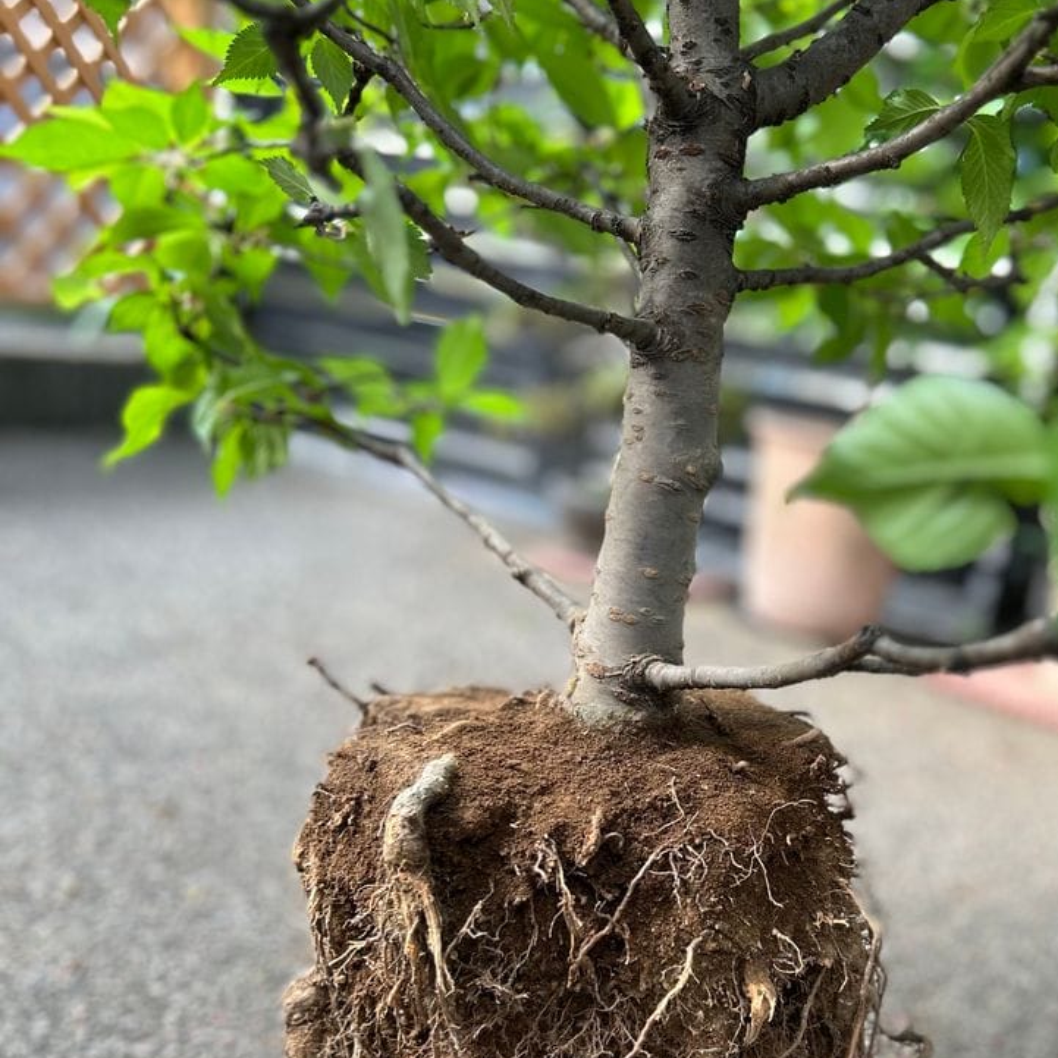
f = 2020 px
[request] Identify whichever of the tree branch at x=928, y=242 and the terracotta pot at x=803, y=536 lies farther from the camera.
[reply] the terracotta pot
[request] Identify whichever of the tree trunk at x=677, y=313 and the green leaf at x=935, y=470 lies farther from the camera.
[reply] the tree trunk
[request] Estimate the green leaf at x=935, y=470's real width, not how big it looks in the image.
[reply] about 5.9 cm
[request] Determine the length of the terracotta pot at x=803, y=536.
[reply] about 29.3 cm
